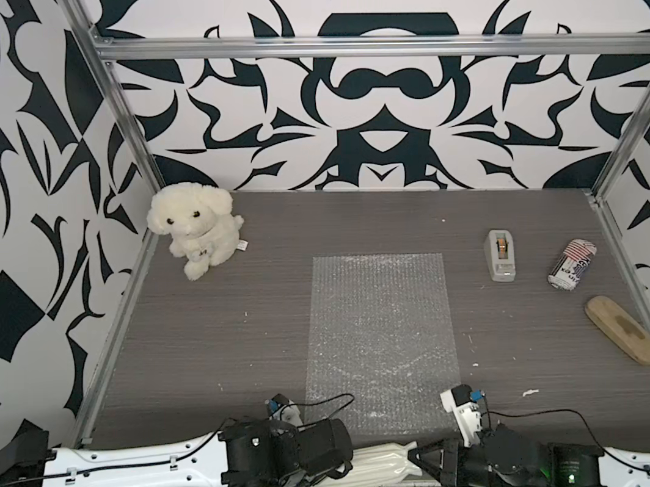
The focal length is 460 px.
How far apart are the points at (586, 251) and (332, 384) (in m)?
0.650
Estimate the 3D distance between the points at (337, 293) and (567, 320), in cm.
50.2
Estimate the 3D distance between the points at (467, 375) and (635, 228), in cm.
59.5
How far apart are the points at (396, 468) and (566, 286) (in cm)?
55.2
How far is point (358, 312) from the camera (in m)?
0.999
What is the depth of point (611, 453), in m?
0.590
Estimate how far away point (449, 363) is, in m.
0.927
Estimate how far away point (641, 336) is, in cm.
93.3
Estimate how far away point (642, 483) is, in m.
0.552
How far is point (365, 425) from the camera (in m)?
0.851
